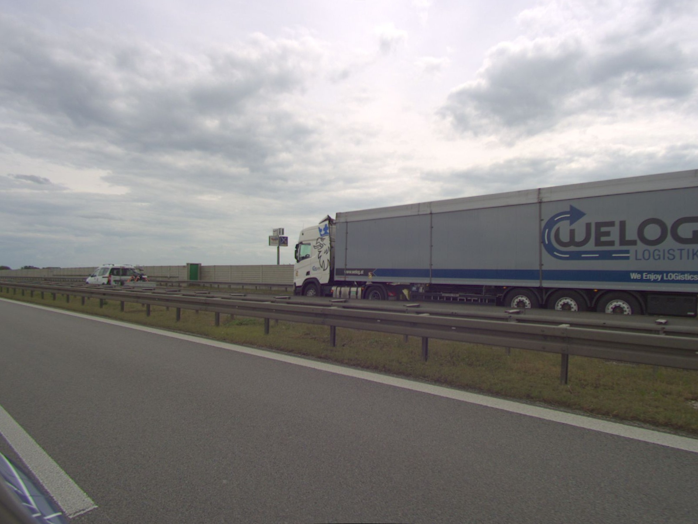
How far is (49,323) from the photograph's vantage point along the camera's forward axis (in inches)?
479

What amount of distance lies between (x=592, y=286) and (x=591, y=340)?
8.04 meters

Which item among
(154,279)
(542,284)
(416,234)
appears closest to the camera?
(542,284)

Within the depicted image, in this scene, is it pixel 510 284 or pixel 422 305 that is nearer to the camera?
pixel 422 305

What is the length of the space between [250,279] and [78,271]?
4473 centimetres

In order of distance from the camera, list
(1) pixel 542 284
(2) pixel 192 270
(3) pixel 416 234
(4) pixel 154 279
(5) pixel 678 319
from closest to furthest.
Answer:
(5) pixel 678 319 < (1) pixel 542 284 < (3) pixel 416 234 < (4) pixel 154 279 < (2) pixel 192 270

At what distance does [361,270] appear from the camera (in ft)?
57.4

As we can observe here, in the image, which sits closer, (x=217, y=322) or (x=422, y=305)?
(x=422, y=305)

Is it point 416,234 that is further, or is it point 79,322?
point 416,234

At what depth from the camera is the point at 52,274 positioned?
78.7 m

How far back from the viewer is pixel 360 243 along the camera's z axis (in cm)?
1766

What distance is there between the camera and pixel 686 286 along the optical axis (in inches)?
405

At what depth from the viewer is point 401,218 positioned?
16.2 meters

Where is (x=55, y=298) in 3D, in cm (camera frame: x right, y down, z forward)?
(-1465, 176, 2227)

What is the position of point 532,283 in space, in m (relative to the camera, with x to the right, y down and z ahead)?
(5.48, 0.61, 12.79)

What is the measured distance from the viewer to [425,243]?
1542cm

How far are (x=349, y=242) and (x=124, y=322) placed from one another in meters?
8.91

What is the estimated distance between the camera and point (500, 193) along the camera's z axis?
13619mm

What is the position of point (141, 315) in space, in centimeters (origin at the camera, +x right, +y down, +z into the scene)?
(-648, 162, 1388)

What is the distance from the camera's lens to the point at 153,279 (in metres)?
24.8

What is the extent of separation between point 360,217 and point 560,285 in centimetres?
828

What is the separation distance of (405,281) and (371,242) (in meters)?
3.22

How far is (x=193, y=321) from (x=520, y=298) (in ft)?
36.1
